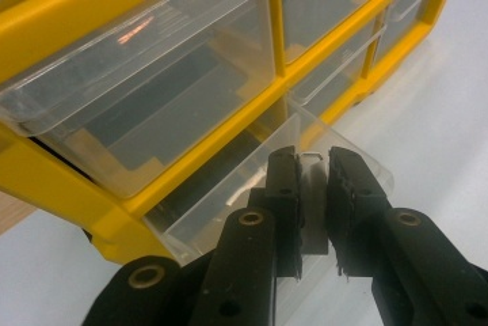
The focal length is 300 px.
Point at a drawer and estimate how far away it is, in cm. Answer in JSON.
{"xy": [132, 95], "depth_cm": 11.4}
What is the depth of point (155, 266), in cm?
6.1
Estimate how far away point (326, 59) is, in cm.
20.6
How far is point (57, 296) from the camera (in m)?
0.243
